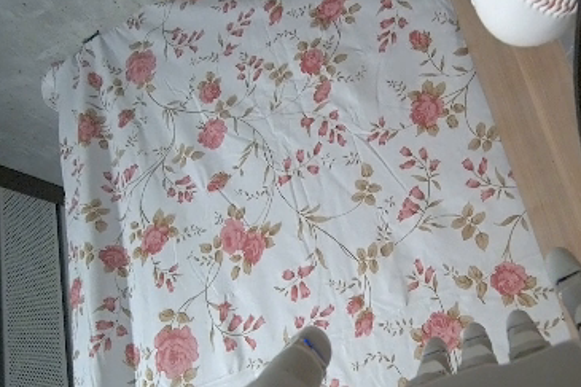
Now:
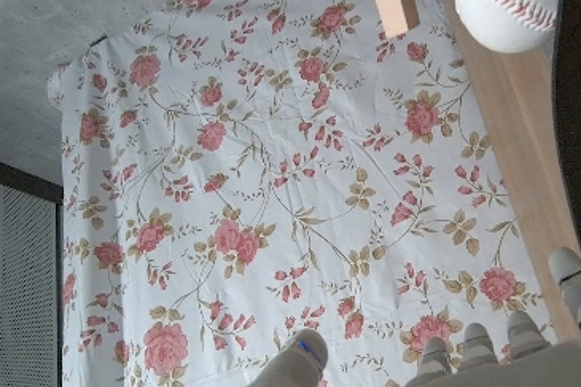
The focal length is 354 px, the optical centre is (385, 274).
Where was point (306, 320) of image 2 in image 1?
[315, 320]
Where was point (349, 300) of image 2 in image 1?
[358, 298]
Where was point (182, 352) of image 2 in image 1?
[192, 355]
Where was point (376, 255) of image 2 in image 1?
[384, 252]
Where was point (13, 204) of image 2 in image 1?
[14, 208]
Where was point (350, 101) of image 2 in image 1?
[353, 93]
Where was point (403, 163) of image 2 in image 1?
[409, 157]
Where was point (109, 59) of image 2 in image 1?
[103, 56]
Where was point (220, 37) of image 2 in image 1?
[216, 30]
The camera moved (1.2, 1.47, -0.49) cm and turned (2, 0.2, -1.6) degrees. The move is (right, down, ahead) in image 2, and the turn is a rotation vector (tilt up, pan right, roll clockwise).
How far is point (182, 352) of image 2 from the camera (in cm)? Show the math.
In image 1: (192, 355)
Lens distortion: small, but non-square pixels can throw off triangulation
Depth by eye ≈ 59.5 cm
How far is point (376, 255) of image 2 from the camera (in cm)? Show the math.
In image 1: (384, 252)
Lens distortion: small
Without the rotation = (384, 252) rotated by (-2, -0.2, 1.6) degrees = (383, 264)
Shift in y = 264 − 255 = 9 px, too small to triangulate
Depth by eye ≈ 56.3 cm
